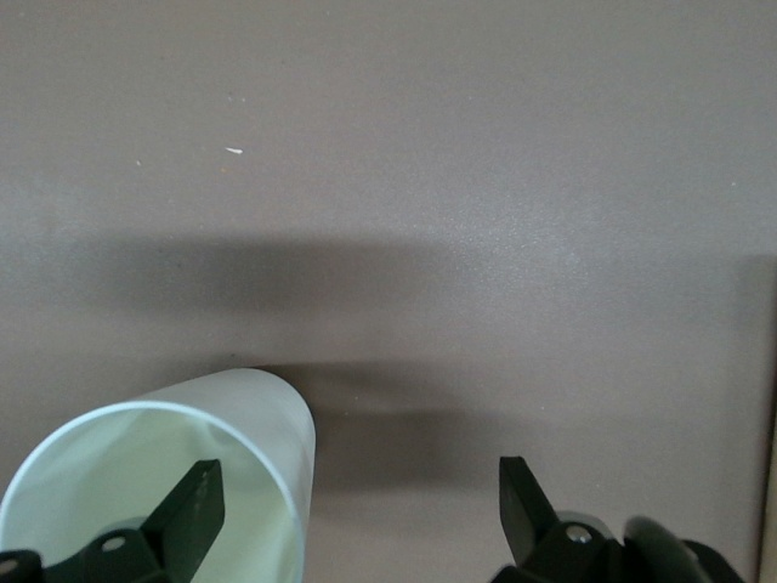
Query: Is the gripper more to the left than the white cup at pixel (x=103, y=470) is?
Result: No.
